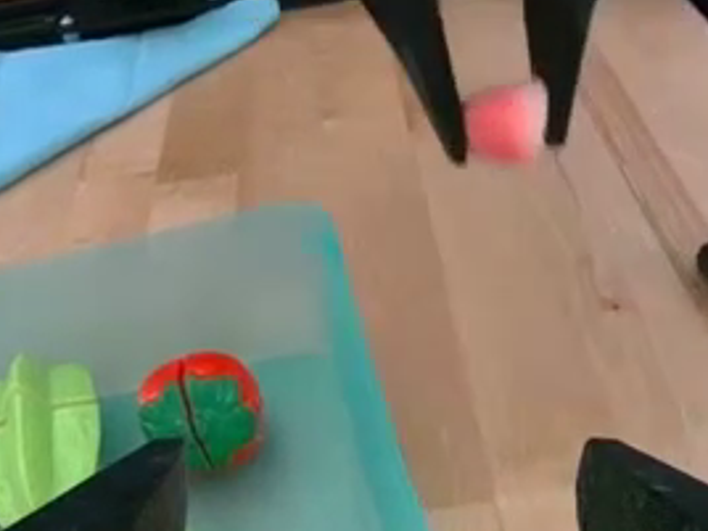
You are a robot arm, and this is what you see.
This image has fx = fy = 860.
Suppose the image were accidentally flipped horizontally. Would the small pink-red round fruit near <505, 120> then show up to the right or left of the tomato near <202, 413>?
A. right
B. left
-> B
With y measured upward from the image's bottom edge, which of the tomato near <202, 413> or the small pink-red round fruit near <505, 120> comes first when sorting by y descending?
A. the small pink-red round fruit
B. the tomato
-> A
To carry the tomato near <202, 413> over to the small pink-red round fruit near <505, 120>, should the arm head toward the left side of the frame?
A. yes
B. no
-> B
